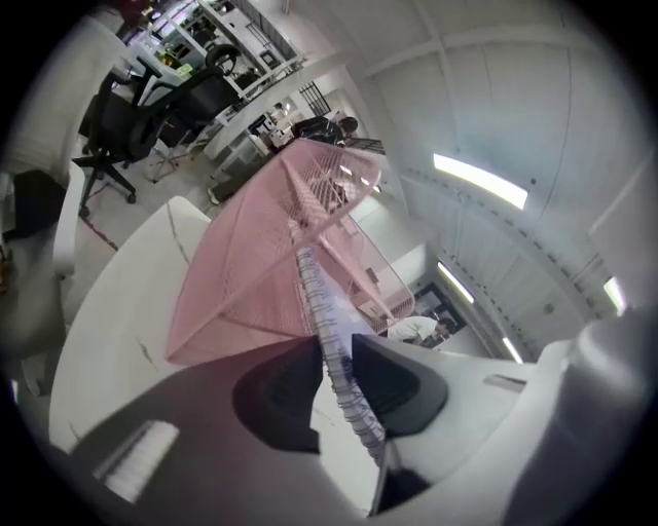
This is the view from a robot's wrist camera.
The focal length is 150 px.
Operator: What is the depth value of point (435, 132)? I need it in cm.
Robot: 154 cm
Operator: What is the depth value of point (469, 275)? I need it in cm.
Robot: 286 cm
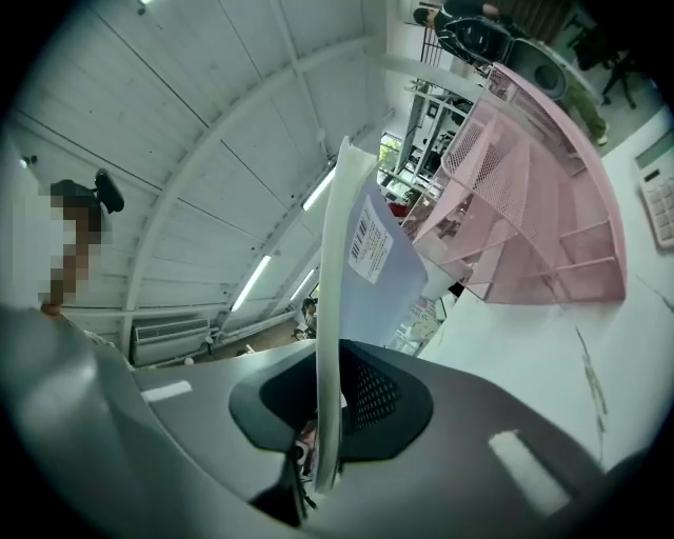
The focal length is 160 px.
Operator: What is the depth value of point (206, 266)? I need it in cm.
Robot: 195 cm
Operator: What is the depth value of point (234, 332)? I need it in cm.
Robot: 291 cm
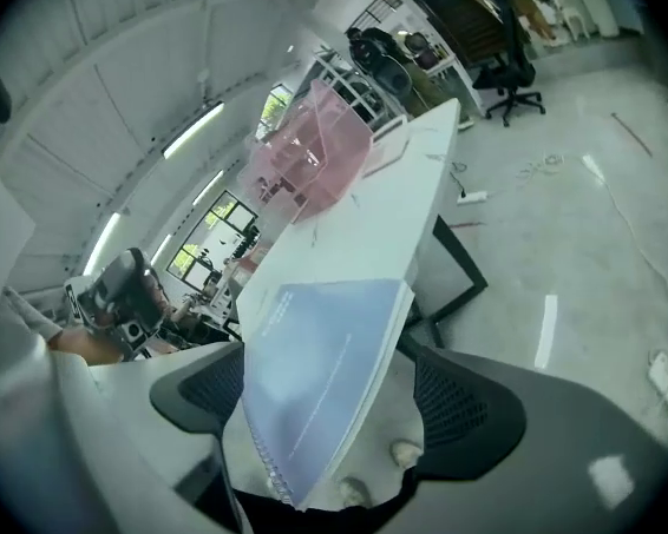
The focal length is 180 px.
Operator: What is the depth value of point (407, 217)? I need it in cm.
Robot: 20 cm
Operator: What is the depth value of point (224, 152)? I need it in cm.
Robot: 357 cm
